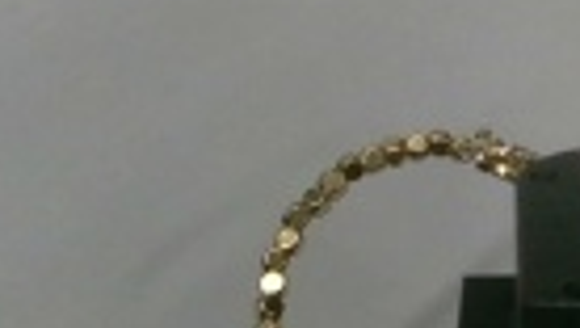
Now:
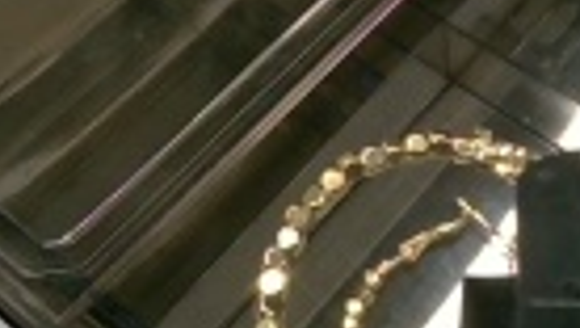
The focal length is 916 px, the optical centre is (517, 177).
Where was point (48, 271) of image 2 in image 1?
moved
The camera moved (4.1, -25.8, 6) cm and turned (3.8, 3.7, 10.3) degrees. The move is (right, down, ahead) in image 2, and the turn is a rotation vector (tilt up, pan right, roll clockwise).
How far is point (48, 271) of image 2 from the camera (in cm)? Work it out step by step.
Match in image 1: it moved, so can't triangulate
Depth: about 12.2 cm
